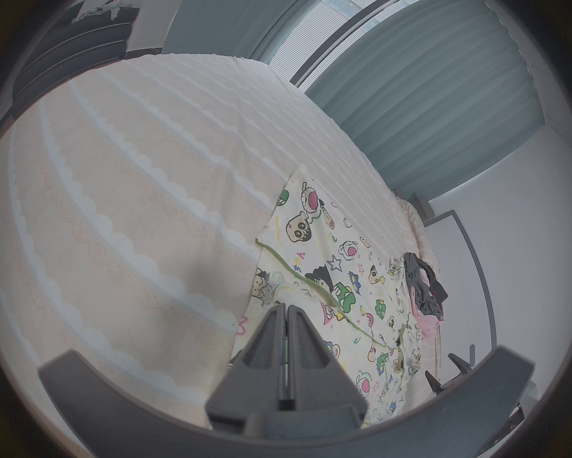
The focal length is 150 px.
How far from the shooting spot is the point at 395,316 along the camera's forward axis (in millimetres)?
307

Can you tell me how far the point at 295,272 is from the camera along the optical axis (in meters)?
0.187

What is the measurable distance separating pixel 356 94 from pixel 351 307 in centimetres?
144.4

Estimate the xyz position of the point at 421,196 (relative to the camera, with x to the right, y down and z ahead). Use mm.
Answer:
(1545, -363, 1377)

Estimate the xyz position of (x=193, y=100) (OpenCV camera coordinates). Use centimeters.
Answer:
(-17.0, -23.7, 20.7)

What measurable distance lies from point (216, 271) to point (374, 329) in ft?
0.996

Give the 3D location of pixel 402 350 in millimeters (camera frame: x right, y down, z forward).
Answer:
(307, 319, 275)

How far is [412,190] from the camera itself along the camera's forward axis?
1.405 m

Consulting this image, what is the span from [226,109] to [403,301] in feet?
2.193

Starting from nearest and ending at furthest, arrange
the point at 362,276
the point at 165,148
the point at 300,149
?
the point at 165,148
the point at 362,276
the point at 300,149

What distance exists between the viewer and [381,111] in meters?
0.933

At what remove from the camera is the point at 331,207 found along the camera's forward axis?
0.312 metres

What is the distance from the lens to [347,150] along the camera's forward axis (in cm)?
67.9

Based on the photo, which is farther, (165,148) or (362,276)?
(362,276)

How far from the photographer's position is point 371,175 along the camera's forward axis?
2.583 feet

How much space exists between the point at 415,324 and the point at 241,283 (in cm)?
54.9

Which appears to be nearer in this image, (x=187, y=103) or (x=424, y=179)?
(x=187, y=103)

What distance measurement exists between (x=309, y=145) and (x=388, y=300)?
0.458 m

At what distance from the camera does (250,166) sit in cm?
22.1

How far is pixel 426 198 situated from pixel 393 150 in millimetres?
773

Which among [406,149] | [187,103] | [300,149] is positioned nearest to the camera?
[187,103]

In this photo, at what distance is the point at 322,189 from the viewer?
328 millimetres

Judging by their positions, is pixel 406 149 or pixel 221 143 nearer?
pixel 221 143
